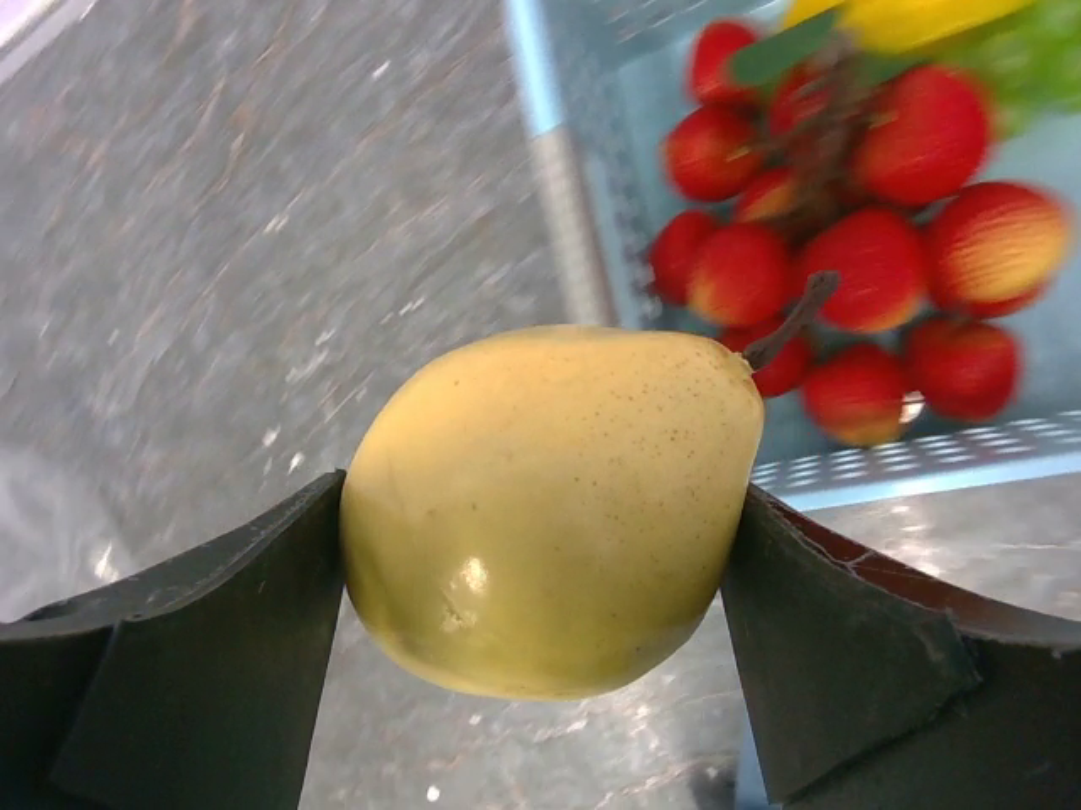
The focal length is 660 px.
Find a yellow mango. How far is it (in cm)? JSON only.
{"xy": [549, 507], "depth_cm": 10.3}
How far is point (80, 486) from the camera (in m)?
0.476
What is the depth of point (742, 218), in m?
0.243
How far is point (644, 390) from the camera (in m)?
0.109
